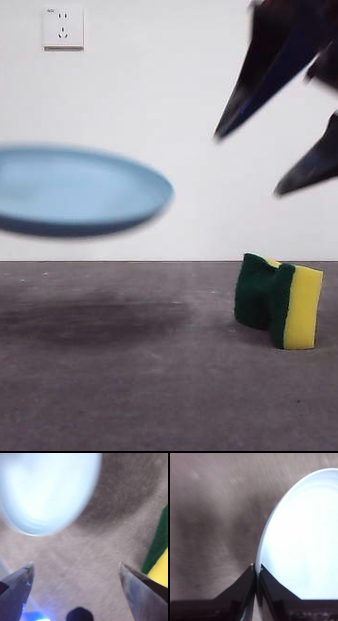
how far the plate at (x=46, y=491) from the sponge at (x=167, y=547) 17.9 centimetres.
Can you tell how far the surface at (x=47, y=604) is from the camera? 30.1 centimetres.
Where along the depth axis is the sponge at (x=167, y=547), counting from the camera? 18.4 centimetres.
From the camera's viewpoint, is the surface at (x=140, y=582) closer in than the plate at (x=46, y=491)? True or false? True.
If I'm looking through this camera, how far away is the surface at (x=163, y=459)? 27.7 centimetres.
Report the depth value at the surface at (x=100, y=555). 28.1 centimetres.
